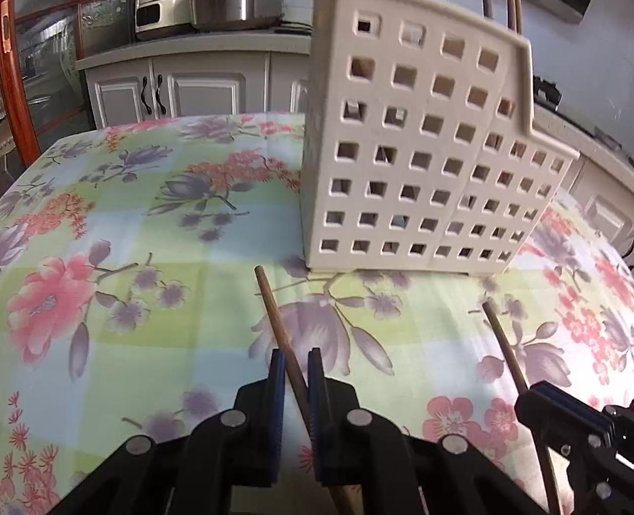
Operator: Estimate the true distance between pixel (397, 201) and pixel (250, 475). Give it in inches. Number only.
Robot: 5.0
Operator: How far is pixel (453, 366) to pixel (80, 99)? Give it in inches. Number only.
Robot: 60.0
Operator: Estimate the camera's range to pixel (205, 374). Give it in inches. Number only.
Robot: 5.0
